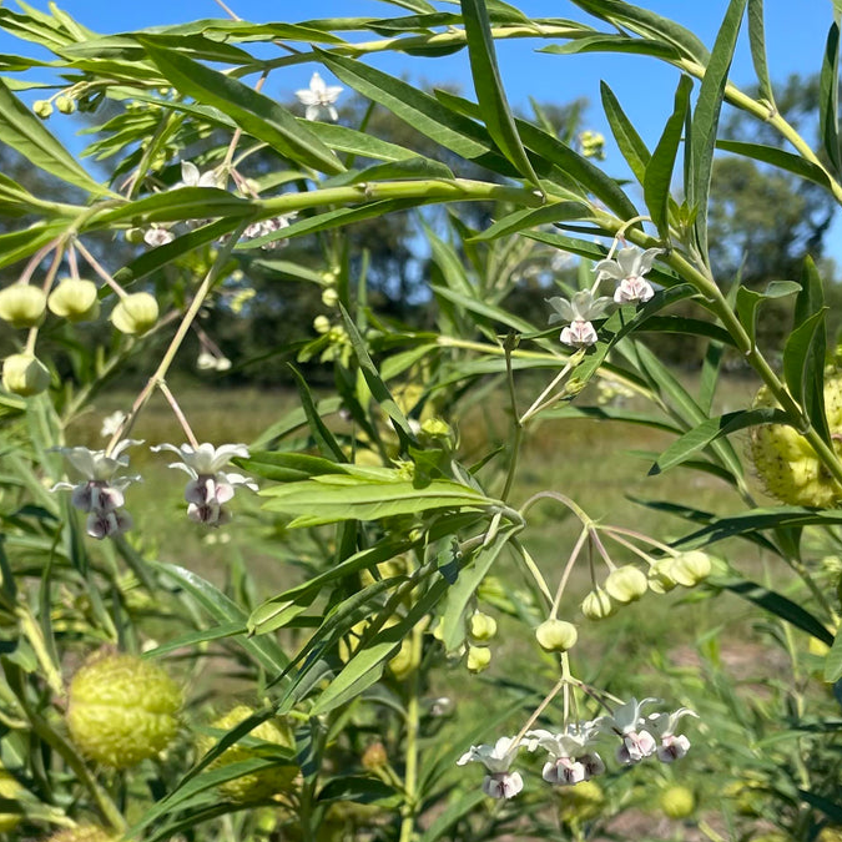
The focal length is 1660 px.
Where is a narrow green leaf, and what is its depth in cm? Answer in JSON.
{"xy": [712, 101], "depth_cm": 43.5}
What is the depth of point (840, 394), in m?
0.533
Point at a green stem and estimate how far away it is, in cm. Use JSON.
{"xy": [407, 818], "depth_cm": 74.2}
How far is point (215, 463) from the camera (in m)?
0.451
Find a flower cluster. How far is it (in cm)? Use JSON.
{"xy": [583, 747], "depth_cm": 50.2}
